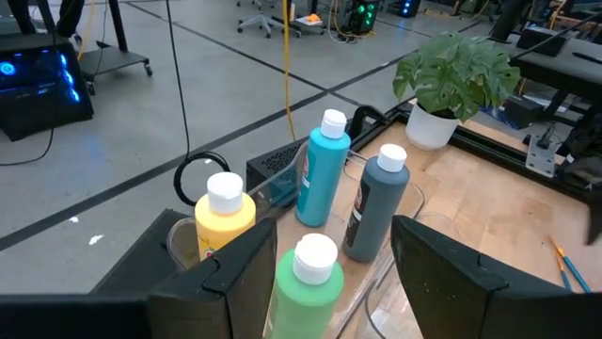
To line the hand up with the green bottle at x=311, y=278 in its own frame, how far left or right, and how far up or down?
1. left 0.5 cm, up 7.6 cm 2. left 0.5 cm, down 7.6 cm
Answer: 2
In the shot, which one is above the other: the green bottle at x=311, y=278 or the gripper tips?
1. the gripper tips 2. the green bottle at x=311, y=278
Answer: 1
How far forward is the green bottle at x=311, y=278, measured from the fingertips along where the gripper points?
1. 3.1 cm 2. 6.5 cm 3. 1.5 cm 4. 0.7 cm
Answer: 2
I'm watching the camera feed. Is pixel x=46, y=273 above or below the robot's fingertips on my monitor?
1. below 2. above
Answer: 1
